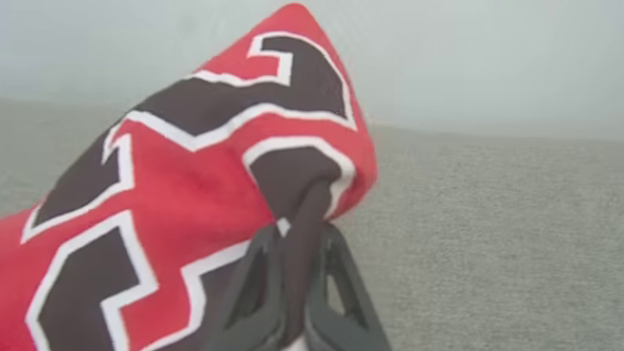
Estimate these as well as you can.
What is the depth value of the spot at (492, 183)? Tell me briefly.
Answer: Measured from the camera, the spot at (492, 183) is 30.9 cm away.
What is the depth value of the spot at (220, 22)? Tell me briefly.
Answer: Measured from the camera, the spot at (220, 22) is 47.3 cm away.
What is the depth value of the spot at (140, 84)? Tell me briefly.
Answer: Measured from the camera, the spot at (140, 84) is 51.1 cm away.
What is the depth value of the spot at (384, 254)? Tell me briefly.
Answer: Measured from the camera, the spot at (384, 254) is 25.5 cm away.
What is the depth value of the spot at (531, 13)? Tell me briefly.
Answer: Measured from the camera, the spot at (531, 13) is 43.7 cm away.
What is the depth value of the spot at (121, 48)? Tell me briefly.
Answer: Measured from the camera, the spot at (121, 48) is 49.7 cm away.
